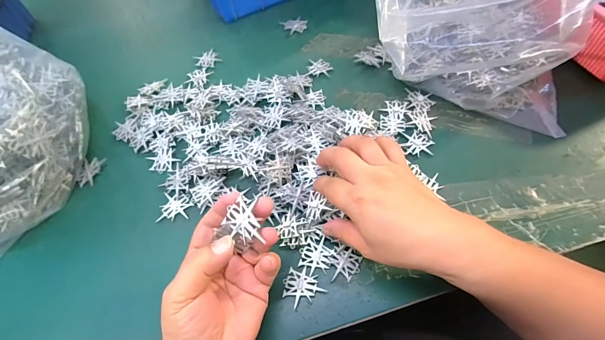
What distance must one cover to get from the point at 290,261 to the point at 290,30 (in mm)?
333

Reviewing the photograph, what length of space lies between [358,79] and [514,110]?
184 millimetres

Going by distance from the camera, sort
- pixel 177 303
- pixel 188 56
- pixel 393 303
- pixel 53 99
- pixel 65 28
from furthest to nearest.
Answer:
pixel 65 28
pixel 188 56
pixel 53 99
pixel 393 303
pixel 177 303

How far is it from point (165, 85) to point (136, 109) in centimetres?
4.9

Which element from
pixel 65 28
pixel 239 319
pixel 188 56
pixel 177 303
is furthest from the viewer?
pixel 65 28

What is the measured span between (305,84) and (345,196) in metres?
0.207

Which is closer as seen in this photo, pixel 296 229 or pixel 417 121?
pixel 296 229

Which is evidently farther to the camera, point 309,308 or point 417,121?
point 417,121

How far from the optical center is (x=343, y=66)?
0.425 meters

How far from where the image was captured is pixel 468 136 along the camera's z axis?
1.183ft

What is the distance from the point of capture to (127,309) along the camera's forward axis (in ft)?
0.992

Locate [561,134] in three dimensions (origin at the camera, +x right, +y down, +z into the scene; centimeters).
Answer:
(28.7, -3.9, 35.0)

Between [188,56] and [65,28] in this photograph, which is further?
[65,28]

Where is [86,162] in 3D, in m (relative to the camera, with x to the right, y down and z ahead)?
(-0.258, -0.009, 0.377)

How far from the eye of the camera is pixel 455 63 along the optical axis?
1.206 feet

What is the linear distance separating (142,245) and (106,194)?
8.2 centimetres

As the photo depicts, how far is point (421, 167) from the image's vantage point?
34.8 centimetres

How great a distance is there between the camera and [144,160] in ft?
1.226

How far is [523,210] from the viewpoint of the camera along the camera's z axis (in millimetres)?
317

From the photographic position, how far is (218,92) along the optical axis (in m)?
0.409

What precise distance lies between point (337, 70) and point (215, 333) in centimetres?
33.8

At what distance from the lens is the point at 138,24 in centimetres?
51.3

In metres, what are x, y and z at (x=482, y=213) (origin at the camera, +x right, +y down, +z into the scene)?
(0.181, 0.043, 0.316)
